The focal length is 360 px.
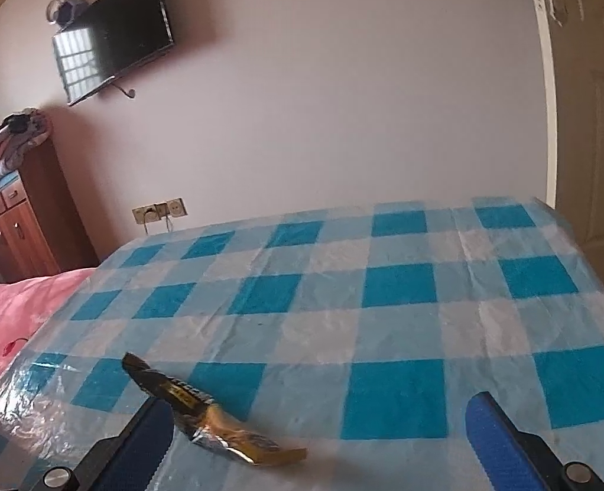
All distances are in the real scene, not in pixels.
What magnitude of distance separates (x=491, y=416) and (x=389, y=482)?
84mm

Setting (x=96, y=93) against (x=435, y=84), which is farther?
(x=96, y=93)

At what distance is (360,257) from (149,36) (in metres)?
1.445

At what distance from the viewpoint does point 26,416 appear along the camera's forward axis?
0.761ft

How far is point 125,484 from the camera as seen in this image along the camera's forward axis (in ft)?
0.229

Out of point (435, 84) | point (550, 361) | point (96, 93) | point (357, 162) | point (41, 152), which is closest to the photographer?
point (550, 361)

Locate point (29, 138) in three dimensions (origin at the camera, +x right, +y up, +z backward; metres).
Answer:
(-1.492, 0.648, -1.528)

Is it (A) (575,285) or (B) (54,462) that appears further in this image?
(A) (575,285)

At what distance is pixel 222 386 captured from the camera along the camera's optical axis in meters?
0.224

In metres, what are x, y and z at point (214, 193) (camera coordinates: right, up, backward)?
(-0.401, 0.244, -1.634)

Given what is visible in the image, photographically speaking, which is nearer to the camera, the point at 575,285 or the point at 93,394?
the point at 575,285

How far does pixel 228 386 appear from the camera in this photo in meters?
0.222

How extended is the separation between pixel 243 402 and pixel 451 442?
125mm

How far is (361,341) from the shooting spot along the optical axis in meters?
0.232

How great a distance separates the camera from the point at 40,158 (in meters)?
1.654

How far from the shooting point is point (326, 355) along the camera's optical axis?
8.95 inches

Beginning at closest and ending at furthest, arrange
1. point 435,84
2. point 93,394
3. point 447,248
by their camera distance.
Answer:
point 93,394 < point 447,248 < point 435,84

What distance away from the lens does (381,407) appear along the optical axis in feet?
0.591

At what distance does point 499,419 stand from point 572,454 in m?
0.098

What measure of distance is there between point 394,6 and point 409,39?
0.452 ft

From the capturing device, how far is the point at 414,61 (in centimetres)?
114.2

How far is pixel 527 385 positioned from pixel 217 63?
1503 mm

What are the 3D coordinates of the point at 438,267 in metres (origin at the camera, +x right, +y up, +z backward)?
(0.112, -0.016, -0.285)
